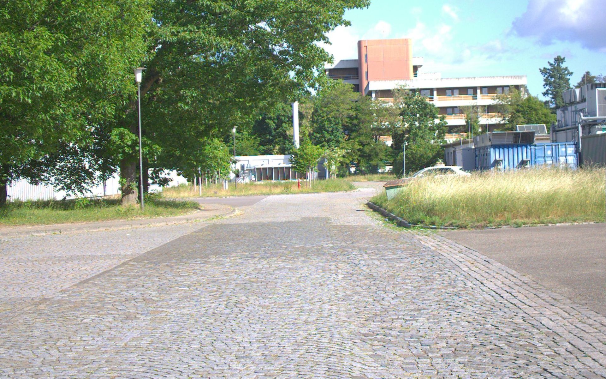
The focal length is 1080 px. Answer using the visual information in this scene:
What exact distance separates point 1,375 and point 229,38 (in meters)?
34.2

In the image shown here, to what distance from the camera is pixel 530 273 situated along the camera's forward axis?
51.6ft

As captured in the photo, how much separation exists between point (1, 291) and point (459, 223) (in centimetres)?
1560

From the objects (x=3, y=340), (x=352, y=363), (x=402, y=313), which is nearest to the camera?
(x=352, y=363)

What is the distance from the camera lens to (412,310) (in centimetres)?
1196

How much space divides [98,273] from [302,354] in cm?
873

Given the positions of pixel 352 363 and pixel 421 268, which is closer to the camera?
pixel 352 363

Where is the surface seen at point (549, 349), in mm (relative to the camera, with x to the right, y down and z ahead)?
(2143, 1399, 9324)

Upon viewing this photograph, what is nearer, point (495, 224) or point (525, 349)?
point (525, 349)

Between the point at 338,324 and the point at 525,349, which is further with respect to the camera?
the point at 338,324

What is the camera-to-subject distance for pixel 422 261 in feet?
59.8

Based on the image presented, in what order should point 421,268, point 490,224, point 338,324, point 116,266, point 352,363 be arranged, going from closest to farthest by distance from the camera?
1. point 352,363
2. point 338,324
3. point 421,268
4. point 116,266
5. point 490,224

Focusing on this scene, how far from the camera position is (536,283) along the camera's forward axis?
14504 millimetres

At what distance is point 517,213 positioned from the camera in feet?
89.3

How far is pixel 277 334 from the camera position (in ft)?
33.4

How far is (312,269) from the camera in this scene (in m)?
16.7

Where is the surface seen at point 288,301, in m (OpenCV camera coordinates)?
(-0.15, 1.36, 12.83)

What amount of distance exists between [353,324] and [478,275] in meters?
5.29

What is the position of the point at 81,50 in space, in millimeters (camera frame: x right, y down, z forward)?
(-6643, -4086, 32809)

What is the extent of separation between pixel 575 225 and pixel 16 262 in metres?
13.5

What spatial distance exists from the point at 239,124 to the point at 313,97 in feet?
16.2

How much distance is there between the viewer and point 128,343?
32.5 feet

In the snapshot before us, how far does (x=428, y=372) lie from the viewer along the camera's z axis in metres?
8.31
